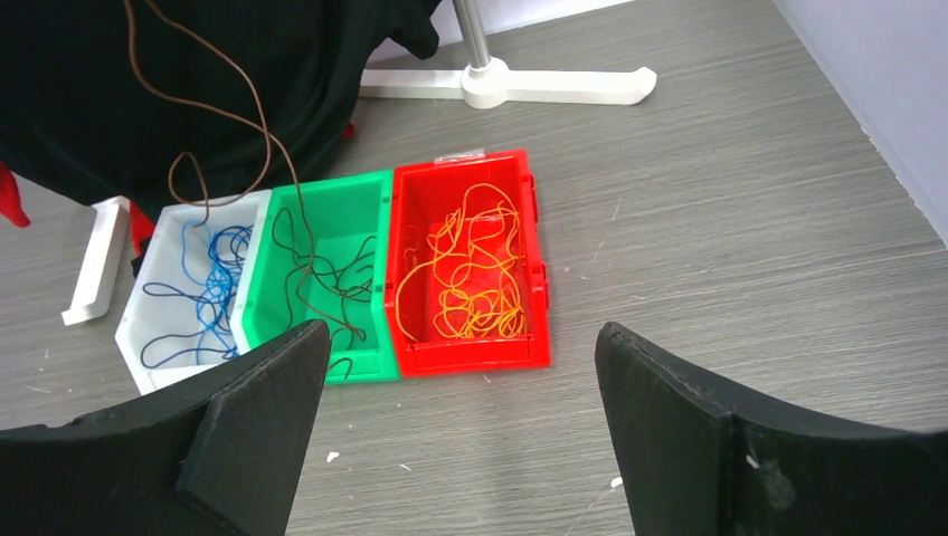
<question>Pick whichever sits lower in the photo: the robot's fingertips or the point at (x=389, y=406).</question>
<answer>In the photo, the point at (x=389, y=406) appears lower than the robot's fingertips.</answer>
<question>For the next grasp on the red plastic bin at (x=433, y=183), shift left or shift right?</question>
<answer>Left, I think.</answer>
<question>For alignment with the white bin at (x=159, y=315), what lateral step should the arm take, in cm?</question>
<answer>I'd say 28.1 cm to the left.</answer>
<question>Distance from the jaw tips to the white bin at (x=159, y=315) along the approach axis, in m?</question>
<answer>Close to 0.173 m.</answer>
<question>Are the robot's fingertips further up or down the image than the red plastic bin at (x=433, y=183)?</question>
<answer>In the image, the robot's fingertips appear further down.</answer>
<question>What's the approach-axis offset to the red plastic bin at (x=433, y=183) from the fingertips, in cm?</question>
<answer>Approx. 26.3 cm.</answer>
